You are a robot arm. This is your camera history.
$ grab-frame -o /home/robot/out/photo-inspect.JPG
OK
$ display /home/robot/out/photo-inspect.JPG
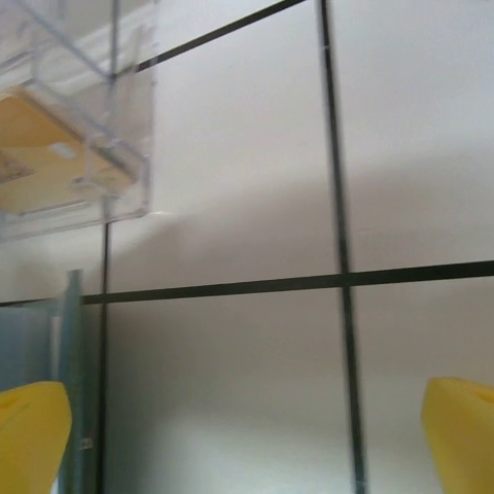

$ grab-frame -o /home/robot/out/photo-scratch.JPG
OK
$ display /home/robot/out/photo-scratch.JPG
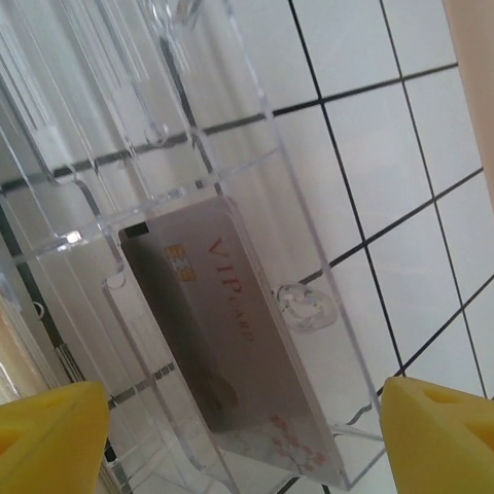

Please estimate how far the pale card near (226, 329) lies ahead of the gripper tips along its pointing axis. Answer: About 2.8 cm.
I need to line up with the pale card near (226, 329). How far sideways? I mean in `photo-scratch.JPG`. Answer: Maybe 0.5 cm left.
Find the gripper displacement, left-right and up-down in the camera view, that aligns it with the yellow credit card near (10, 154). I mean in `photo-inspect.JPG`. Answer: I'd say 8.8 cm left and 3.6 cm up.
